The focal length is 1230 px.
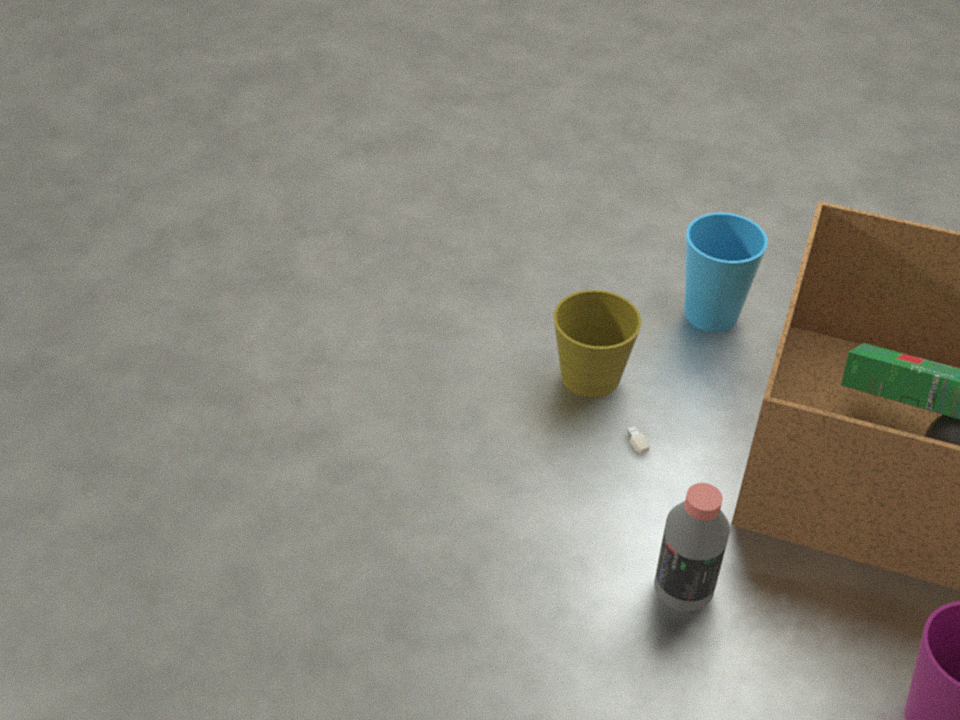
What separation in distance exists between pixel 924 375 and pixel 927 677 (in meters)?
0.331

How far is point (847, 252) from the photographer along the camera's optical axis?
1.268m

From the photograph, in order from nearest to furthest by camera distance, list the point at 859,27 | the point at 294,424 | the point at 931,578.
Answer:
the point at 931,578 < the point at 294,424 < the point at 859,27

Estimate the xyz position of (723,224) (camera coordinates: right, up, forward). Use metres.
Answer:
(0.264, 0.147, 1.335)

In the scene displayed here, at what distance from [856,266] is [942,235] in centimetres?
9.3

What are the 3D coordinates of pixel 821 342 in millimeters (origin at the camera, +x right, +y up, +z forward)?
(372, 19, 1340)

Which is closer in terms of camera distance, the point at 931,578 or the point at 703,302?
the point at 931,578

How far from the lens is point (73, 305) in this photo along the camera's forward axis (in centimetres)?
136.3

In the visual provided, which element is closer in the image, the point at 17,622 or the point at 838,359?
the point at 17,622

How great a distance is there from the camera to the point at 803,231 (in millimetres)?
1486

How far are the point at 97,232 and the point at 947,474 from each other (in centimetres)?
97.9

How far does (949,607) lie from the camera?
0.969 m

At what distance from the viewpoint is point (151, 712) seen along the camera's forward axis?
1007mm

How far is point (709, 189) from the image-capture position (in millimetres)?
1544

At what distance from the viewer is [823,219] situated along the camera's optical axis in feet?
4.108

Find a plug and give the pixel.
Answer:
(638, 440)

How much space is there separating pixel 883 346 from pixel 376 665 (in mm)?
658

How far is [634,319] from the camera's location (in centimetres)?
125.4
